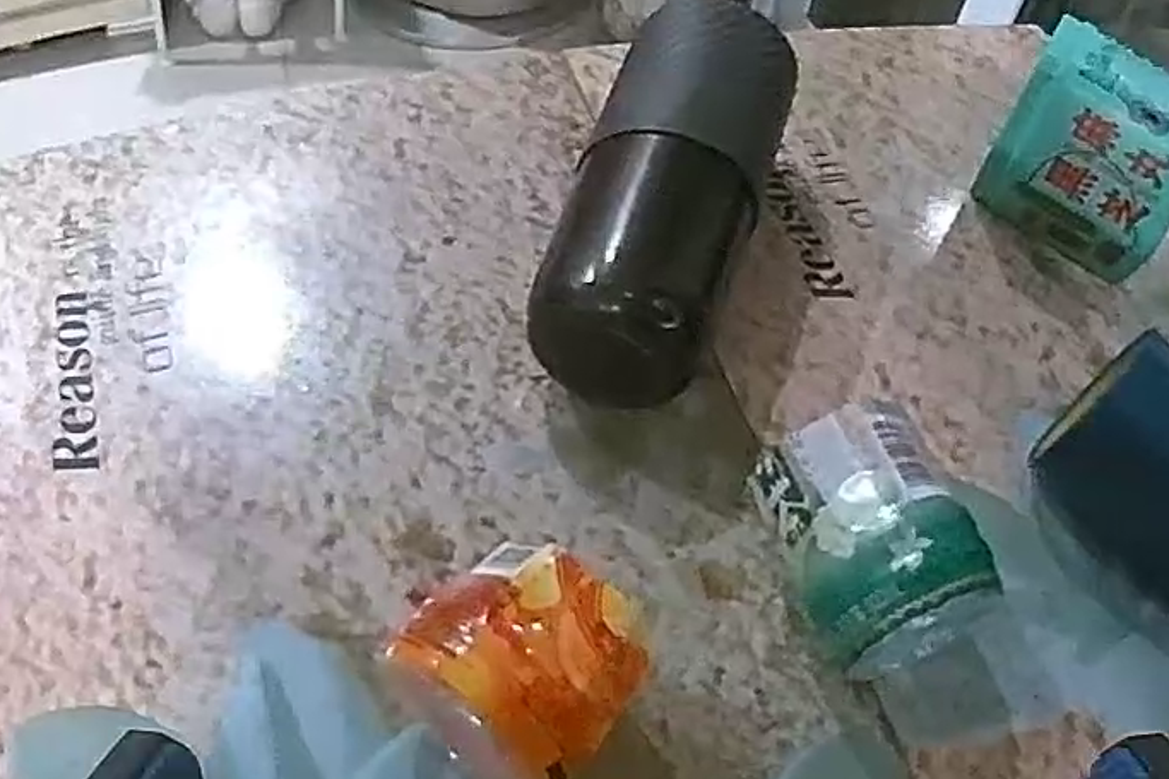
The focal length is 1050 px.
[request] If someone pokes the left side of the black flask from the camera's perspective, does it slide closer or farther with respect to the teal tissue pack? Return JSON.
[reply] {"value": "closer"}
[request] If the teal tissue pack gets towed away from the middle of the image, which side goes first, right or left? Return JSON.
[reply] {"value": "right"}
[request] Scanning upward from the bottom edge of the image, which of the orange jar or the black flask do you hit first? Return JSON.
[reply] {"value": "the orange jar"}
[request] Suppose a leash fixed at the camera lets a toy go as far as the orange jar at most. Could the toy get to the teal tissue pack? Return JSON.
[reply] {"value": "no"}
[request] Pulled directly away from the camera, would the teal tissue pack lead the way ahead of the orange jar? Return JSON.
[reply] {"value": "yes"}
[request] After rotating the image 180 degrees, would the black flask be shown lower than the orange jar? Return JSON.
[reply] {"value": "yes"}
